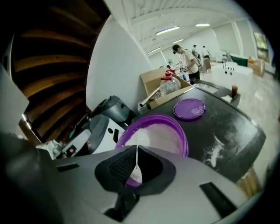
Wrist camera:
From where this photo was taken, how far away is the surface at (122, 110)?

about 103.3cm

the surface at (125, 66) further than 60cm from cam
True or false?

true

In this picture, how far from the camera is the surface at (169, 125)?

about 15.0cm

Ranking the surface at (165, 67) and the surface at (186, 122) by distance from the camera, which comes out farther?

the surface at (165, 67)

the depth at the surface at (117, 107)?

about 98.0cm

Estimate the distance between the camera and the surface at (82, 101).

about 125.4cm

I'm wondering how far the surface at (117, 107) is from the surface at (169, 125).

about 92.2cm

